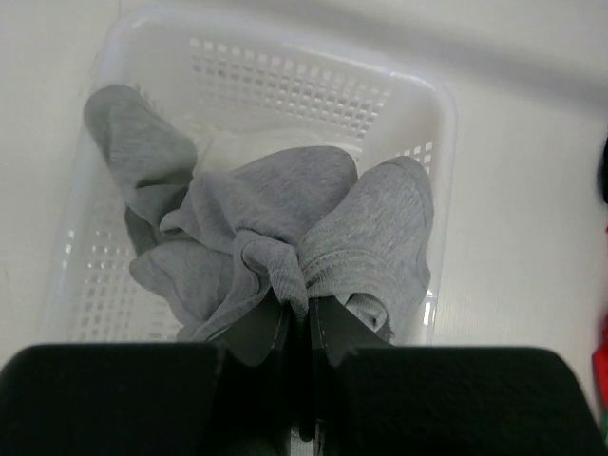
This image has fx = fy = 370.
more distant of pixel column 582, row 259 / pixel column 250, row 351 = pixel column 582, row 259
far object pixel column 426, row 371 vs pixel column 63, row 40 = pixel column 63, row 40
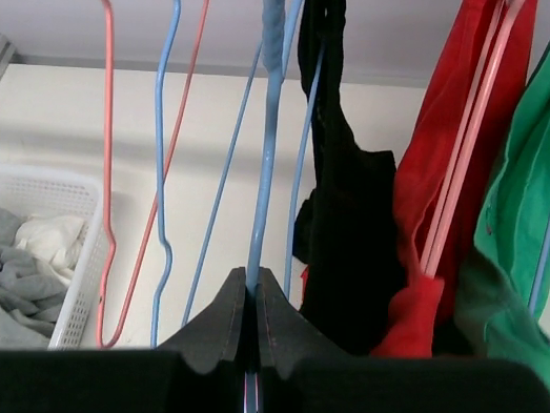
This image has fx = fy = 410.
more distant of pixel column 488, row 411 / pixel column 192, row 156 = pixel column 192, row 156
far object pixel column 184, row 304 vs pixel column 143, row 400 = pixel column 184, row 304
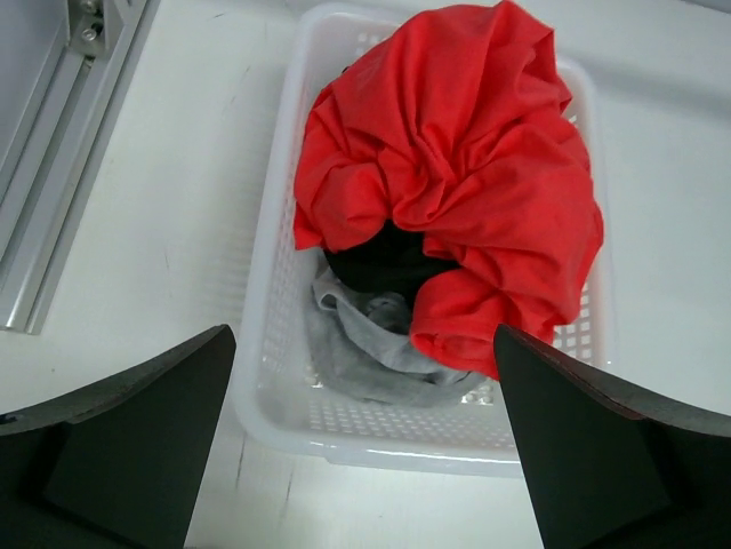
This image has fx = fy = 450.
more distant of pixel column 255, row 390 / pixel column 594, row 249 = pixel column 594, row 249
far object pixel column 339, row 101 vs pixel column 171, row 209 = pixel column 171, row 209
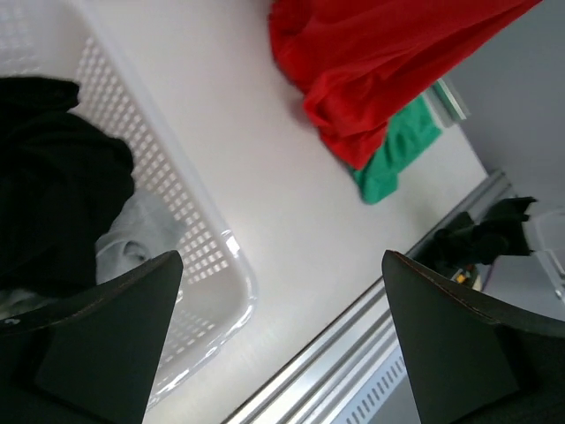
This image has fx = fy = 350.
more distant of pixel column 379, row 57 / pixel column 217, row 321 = pixel column 379, row 57
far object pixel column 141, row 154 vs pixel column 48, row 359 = pixel column 141, row 154
